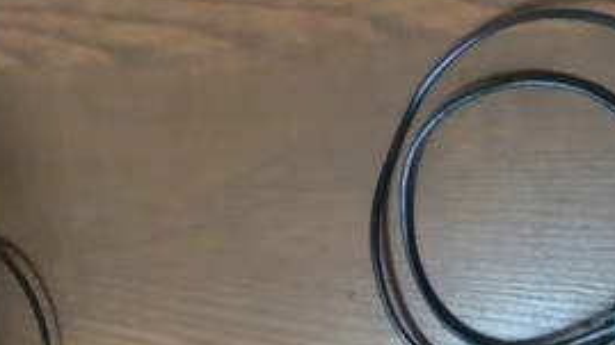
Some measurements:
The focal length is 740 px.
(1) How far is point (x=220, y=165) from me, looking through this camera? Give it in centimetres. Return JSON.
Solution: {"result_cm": 42.0}
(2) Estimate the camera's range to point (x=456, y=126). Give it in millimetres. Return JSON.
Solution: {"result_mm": 349}
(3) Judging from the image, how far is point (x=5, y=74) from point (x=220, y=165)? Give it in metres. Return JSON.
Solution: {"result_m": 0.170}
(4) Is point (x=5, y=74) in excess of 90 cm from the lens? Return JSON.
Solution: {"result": false}
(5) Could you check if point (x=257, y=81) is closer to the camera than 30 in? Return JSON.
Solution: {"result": true}
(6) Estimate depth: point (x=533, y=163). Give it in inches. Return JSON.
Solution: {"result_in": 13.0}
